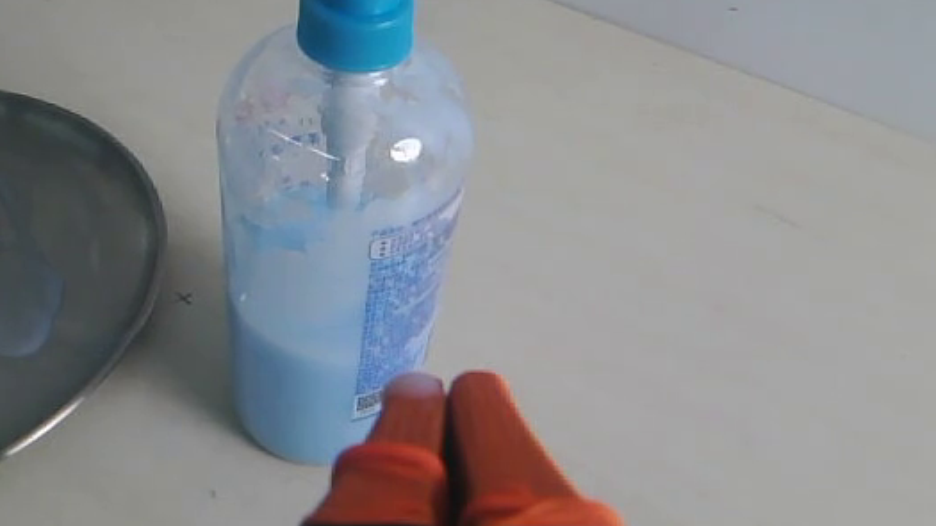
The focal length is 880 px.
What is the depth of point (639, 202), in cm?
52.0
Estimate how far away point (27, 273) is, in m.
0.42
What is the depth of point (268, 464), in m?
0.38
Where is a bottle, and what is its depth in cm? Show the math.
Location: (344, 138)
Endpoints: (218, 133), (471, 133)
Size in pixels = 471 - 218 = 253 px
Physical size ≈ 8.2 cm
Distance = focal length · physical size / size in pixels = 880 · 8.2 / 253 = 28.5 cm
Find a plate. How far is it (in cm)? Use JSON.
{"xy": [16, 221], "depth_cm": 44.6}
